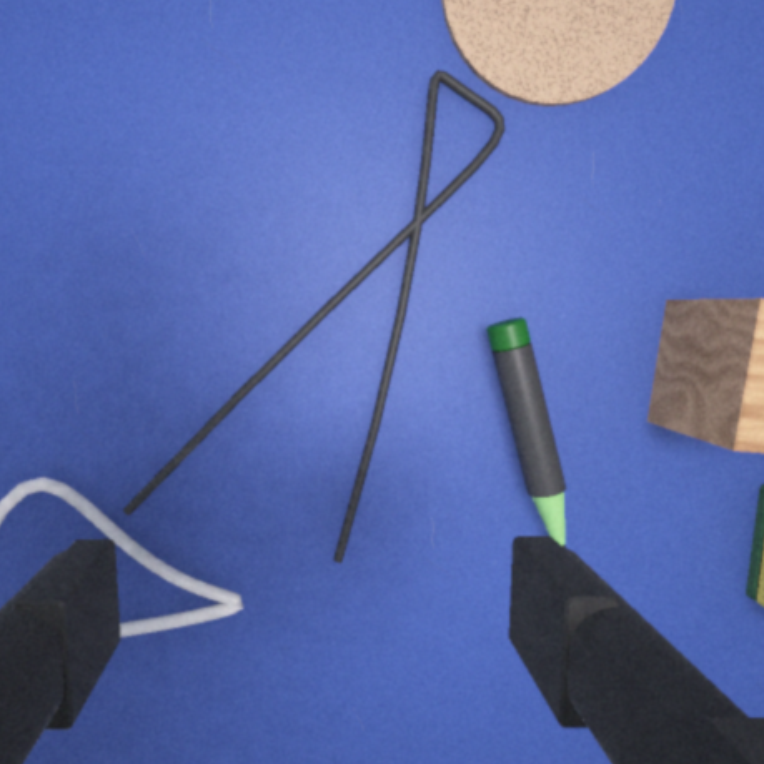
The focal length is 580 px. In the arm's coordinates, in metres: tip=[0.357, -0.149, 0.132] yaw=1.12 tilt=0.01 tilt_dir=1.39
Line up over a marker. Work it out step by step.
Marker: pixel (530, 421)
Going straight down, the gripper lands at: (307, 433)
Gap right in the image ≈ 0.097 m
Gap up in the image ≈ 0.007 m
Image right, in the arm's axes = (cos(yaw), sin(yaw)) = (cos(1.12), sin(1.12)) = (0.436, 0.900)
Image up, in the arm's axes = (-sin(yaw), cos(yaw)) = (-0.900, 0.436)
Move = gap right * image right + gap up * image up = 0.097 * (0.436, 0.900) + 0.007 * (-0.900, 0.436) = (0.036, 0.090) m
Goal = tip + move = (0.357, -0.149) + (0.036, 0.090) = (0.393, -0.059) m
Length of the move = sqrt(0.036^2 + 0.090^2) = 0.097 m
Lined up before the move (within 0.02 m)? 0.097 >= 0.02, so no
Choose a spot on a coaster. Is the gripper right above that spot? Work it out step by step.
Coaster: pixel (558, 0)
Going straight down, the gripper lands at: (307, 433)
Gap right in the image ≈ 0.106 m
Gap up in the image ≈ 0.180 m
Image right, in the arm's axes = (cos(yaw), sin(yaw)) = (cos(1.12), sin(1.12)) = (0.436, 0.900)
Image up, in the arm's axes = (-sin(yaw), cos(yaw)) = (-0.900, 0.436)
Move = gap right * image right + gap up * image up = 0.106 * (0.436, 0.900) + 0.180 * (-0.900, 0.436) = (-0.116, 0.174) m
Goal = tip + move = (0.357, -0.149) + (-0.116, 0.174) = (0.241, 0.025) m
Length of the move = sqrt((-0.116)^2 + 0.174^2) = 0.209 m
Lined up (within 0.02 m)? 0.209 >= 0.02, so no
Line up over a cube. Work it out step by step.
Cube: pixel (714, 372)
Going straight down, the gripper lands at: (307, 433)
Gap right in the image ≈ 0.159 m
Gap up in the image ≈ 0.030 m
Image right, in the arm's axes = (cos(yaw), sin(yaw)) = (cos(1.12), sin(1.12)) = (0.436, 0.900)
Image up, in the arm's axes = (-sin(yaw), cos(yaw)) = (-0.900, 0.436)
Move = gap right * image right + gap up * image up = 0.159 * (0.436, 0.900) + 0.030 * (-0.900, 0.436) = (0.042, 0.156) m
Goal = tip + move = (0.357, -0.149) + (0.042, 0.156) = (0.399, 0.007) m
Length of the move = sqrt(0.042^2 + 0.156^2) = 0.162 m
Lined up before the move (within 0.02 m)? 0.162 >= 0.02, so no
